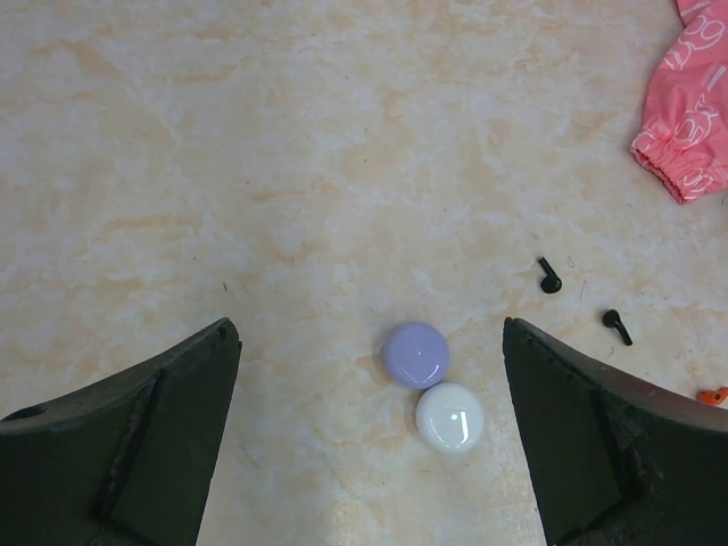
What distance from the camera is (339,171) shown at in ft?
1.270

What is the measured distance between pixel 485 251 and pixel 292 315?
169 millimetres

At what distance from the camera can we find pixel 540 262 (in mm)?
379

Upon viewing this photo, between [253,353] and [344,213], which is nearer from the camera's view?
[253,353]

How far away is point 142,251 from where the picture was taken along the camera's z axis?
0.344m

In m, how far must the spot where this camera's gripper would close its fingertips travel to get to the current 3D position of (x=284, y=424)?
0.199

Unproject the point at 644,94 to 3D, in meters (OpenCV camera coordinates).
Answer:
(0.287, -0.187, 0.459)

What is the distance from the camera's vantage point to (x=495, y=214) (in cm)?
39.2

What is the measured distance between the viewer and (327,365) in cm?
33.3

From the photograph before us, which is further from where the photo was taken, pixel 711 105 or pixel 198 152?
pixel 711 105

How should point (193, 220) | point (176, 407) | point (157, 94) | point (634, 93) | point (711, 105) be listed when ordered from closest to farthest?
1. point (176, 407)
2. point (193, 220)
3. point (157, 94)
4. point (711, 105)
5. point (634, 93)

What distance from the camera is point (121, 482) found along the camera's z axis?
79 mm

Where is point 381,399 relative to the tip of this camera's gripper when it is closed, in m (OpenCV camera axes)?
(0.008, 0.074, 0.181)

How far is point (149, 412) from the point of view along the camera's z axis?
88mm

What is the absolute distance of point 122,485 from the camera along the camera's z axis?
0.260ft

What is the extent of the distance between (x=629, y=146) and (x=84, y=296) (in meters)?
0.502

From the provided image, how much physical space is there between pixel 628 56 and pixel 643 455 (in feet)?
1.758

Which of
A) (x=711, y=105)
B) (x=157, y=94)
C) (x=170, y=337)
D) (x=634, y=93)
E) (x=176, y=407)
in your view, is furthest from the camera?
(x=634, y=93)

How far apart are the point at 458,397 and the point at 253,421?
0.484 feet

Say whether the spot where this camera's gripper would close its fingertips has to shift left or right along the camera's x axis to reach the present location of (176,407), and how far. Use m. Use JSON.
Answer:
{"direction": "left", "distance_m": 0.045}

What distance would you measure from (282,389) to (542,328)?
0.212 meters

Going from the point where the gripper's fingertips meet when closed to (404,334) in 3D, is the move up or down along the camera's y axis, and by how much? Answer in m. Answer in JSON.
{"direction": "down", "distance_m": 0.026}

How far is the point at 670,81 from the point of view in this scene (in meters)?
0.435

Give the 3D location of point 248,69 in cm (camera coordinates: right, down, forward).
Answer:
(-11.3, -18.9, 41.0)

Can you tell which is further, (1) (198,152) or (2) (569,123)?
(2) (569,123)

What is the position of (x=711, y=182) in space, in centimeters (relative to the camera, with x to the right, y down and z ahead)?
(31.7, -8.5, 40.8)

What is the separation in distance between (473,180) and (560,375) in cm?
32.0
